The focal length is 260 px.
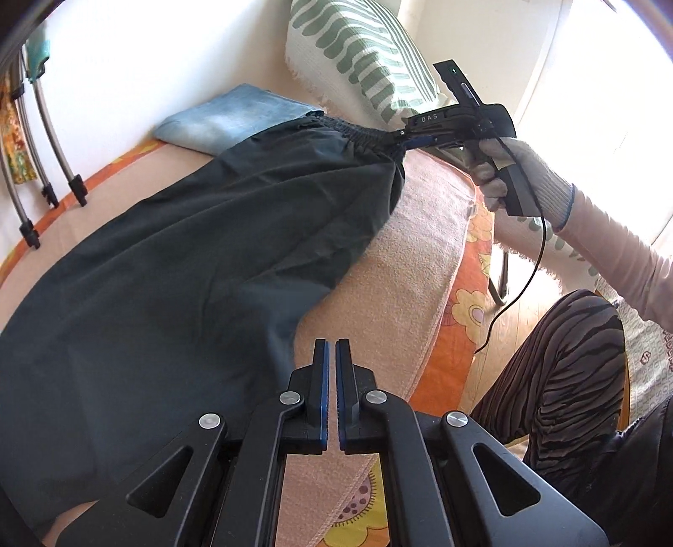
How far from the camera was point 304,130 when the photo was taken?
0.292m

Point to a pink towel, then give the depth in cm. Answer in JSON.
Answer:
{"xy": [425, 253], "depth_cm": 24.4}

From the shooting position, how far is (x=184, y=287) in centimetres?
16.3

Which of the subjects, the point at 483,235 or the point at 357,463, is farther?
the point at 483,235

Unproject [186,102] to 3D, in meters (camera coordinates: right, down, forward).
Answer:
(-0.315, -0.382, 0.396)

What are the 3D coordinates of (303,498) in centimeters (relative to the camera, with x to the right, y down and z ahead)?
(-1.7, 12.9, 11.1)

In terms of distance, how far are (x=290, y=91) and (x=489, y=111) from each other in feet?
1.613

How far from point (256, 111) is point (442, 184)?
0.331m

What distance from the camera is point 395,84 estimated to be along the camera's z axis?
1.350 feet

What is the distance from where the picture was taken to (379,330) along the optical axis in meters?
0.190

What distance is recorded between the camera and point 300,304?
17.7 centimetres

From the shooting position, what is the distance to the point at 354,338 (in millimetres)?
183

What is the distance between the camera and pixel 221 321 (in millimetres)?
154

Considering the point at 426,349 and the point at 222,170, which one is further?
the point at 222,170

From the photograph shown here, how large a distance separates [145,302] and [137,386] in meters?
0.062

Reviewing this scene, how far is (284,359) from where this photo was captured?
5.77 inches

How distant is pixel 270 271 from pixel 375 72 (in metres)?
0.478

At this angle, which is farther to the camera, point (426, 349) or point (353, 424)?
point (426, 349)

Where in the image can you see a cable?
(544, 238)
